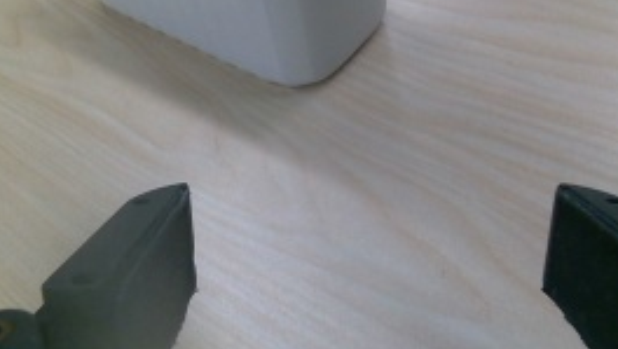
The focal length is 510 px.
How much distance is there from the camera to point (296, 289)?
15.8 cm

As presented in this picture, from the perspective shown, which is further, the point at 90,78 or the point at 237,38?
the point at 90,78

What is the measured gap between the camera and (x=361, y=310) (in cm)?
15.1

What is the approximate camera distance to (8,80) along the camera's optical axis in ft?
0.772

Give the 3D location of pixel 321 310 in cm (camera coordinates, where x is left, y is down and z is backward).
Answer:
(-0.4, 4.1, -15.3)

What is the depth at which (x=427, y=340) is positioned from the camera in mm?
144

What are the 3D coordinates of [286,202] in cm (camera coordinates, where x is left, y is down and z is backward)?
(0.7, 1.0, -17.7)

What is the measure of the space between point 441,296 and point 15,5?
0.259 metres

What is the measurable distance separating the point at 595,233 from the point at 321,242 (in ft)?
0.315

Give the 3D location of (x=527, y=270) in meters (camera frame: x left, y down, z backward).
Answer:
(-0.067, 0.029, -0.152)

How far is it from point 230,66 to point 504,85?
0.113 metres

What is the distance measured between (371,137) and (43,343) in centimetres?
14.1

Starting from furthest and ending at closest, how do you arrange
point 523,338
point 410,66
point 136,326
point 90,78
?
1. point 90,78
2. point 410,66
3. point 523,338
4. point 136,326

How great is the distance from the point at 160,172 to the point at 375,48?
10.3 cm

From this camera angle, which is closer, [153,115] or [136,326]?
[136,326]

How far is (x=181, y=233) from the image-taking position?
0.299ft

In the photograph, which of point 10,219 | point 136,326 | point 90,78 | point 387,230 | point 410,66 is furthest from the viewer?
point 90,78

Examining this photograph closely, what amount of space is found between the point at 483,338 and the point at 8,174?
18.3 centimetres

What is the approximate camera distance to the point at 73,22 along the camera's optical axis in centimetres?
25.6

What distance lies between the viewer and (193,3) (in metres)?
0.195

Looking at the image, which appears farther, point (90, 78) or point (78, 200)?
point (90, 78)

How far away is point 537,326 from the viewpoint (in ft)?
0.466

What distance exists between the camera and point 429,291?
0.152 meters
